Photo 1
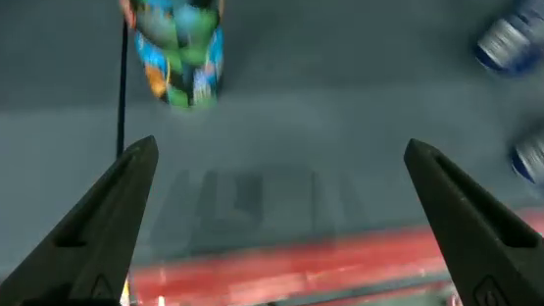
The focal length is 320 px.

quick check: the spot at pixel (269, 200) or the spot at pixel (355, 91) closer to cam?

spot at pixel (269, 200)

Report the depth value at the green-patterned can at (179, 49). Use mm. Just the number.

216

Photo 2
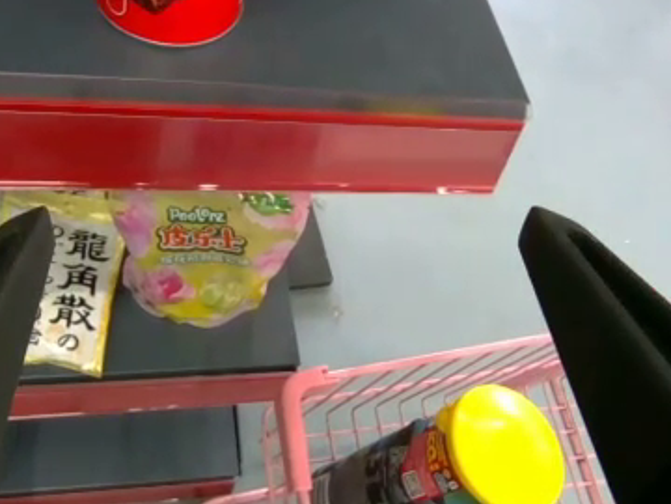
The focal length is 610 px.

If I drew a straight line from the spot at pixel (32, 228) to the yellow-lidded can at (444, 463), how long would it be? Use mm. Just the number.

287

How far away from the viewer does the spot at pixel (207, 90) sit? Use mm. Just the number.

242

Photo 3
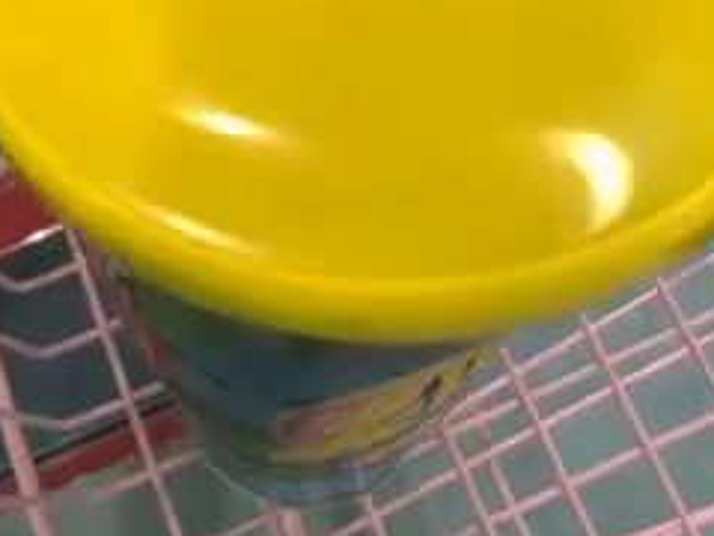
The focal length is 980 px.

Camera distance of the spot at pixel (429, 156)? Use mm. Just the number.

62

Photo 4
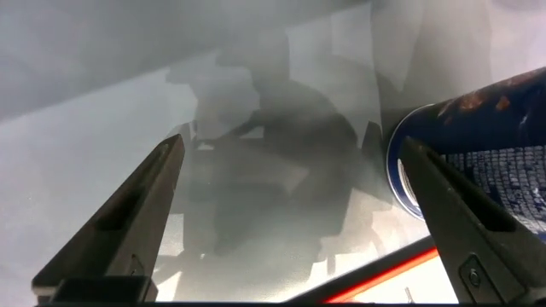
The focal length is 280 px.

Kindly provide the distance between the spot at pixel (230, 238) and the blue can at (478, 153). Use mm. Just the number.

110

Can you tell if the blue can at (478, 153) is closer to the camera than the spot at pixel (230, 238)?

yes

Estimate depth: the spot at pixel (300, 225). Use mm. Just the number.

143

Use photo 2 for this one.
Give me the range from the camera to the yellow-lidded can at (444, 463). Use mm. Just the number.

343

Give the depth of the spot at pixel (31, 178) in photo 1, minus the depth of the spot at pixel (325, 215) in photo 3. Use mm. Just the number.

168

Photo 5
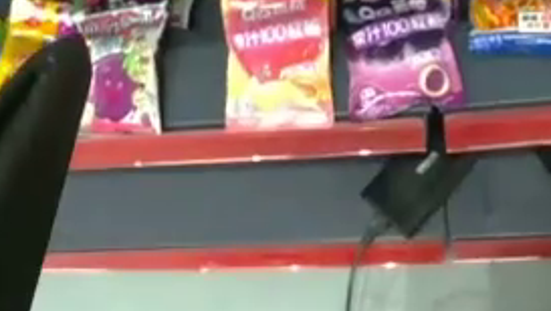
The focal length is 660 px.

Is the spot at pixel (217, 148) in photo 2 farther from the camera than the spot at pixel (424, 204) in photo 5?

no

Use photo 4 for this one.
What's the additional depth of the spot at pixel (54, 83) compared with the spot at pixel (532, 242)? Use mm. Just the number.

54

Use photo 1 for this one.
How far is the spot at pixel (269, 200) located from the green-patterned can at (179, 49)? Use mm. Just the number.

124

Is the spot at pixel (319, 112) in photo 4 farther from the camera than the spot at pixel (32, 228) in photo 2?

yes

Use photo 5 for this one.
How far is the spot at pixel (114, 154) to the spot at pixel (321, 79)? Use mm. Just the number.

250

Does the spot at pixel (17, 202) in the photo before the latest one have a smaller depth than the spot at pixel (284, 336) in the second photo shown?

yes

